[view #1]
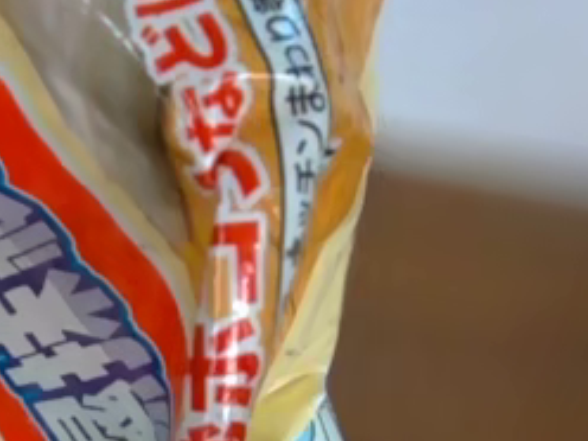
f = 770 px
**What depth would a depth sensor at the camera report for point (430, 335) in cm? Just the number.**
61.4

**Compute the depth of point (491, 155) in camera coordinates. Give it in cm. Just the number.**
72.6

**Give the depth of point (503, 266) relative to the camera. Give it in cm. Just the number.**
67.2

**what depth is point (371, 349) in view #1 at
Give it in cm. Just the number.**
58.8

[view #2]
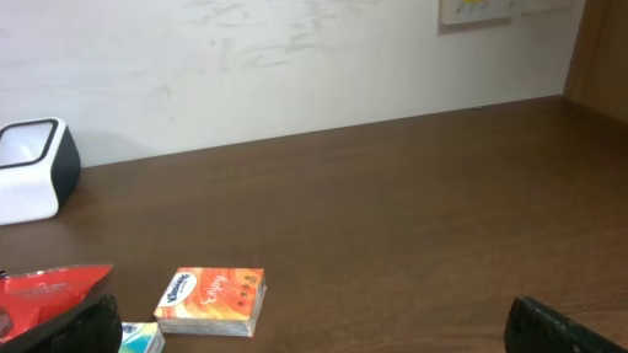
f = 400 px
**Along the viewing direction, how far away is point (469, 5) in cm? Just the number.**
59.2

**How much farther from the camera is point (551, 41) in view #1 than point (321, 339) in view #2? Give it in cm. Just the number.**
31.0

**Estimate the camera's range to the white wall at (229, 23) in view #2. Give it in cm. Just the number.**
54.6

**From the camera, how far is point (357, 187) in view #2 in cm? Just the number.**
48.3

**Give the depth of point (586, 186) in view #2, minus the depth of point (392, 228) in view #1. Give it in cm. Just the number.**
-20.4

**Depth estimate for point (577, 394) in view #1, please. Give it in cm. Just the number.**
63.8

